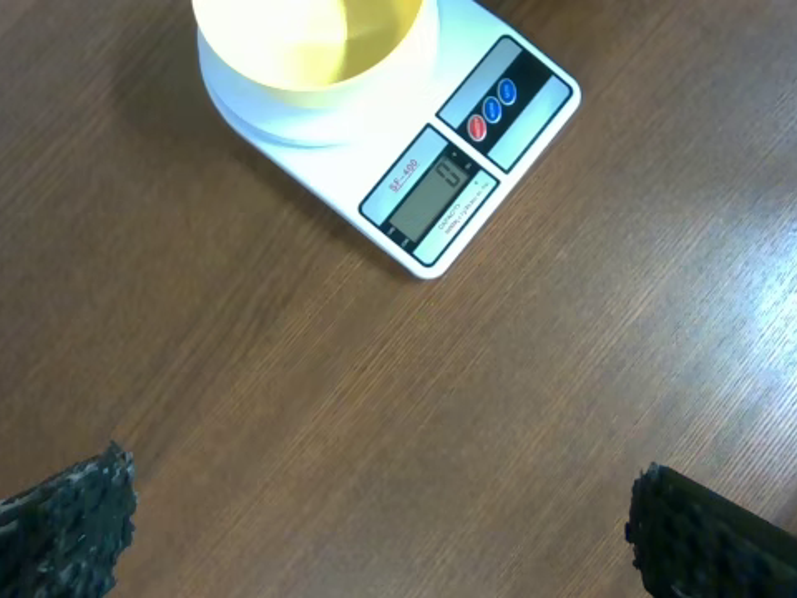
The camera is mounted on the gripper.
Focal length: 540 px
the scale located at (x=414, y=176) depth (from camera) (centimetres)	31.6
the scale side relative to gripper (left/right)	right
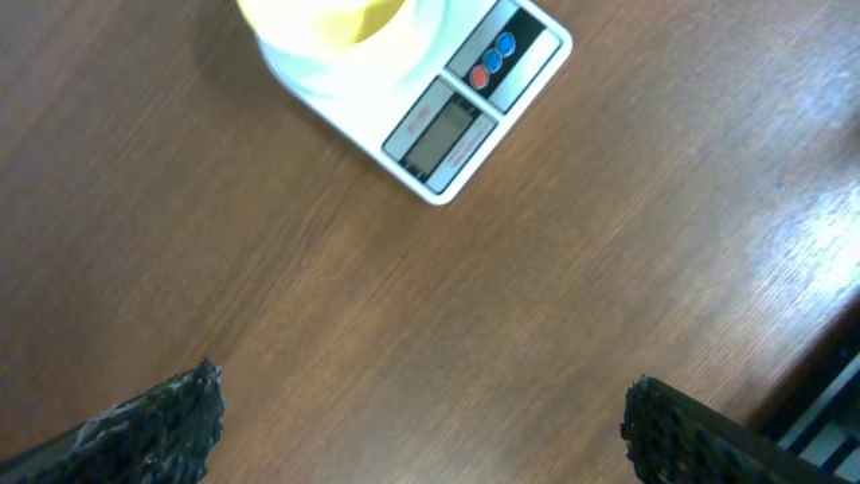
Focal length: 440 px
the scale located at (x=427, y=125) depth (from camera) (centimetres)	31.0
